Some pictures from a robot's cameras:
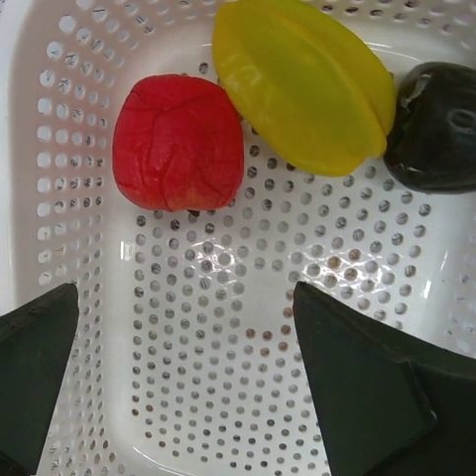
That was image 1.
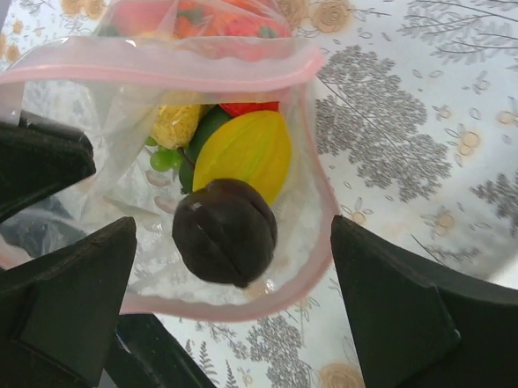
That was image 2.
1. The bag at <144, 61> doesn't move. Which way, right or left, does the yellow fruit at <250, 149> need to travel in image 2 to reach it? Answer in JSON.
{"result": "left"}
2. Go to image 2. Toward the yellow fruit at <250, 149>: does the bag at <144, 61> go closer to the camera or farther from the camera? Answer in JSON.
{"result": "farther"}
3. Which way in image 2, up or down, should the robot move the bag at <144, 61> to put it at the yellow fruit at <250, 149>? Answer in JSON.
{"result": "down"}
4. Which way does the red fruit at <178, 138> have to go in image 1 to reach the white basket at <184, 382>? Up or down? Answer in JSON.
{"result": "down"}
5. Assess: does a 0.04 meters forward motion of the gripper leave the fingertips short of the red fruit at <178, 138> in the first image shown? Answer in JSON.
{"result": true}
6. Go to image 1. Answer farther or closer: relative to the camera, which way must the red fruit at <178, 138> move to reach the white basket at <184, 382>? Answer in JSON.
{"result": "farther"}
